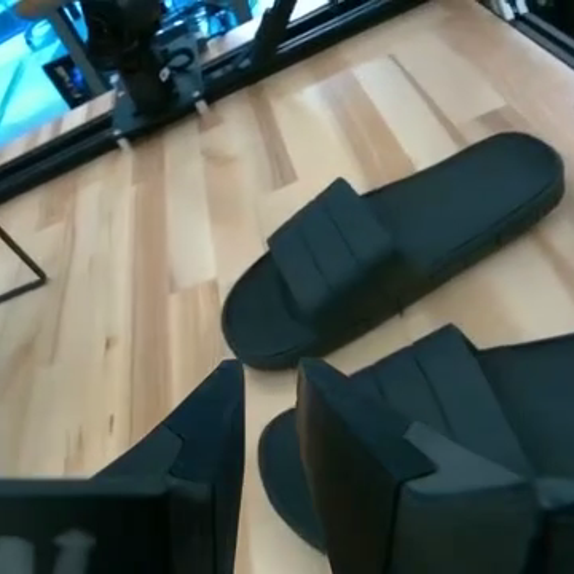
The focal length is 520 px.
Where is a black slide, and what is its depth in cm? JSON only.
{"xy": [367, 249], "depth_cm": 29.8}
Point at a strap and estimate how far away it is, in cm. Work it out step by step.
Location: (330, 244)
Edge pixels: (285, 284), (371, 212)
Span in the image = √((371 − 285)² + (284 − 212)²) = 112 px
Actual span ≈ 6.7 cm
Depth = focal length × actual span ÷ span in the image = 520 × 6.7 ÷ 112 = 31.1 cm
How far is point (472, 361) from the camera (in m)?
0.222
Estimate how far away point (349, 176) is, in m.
0.440
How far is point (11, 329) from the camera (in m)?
0.505
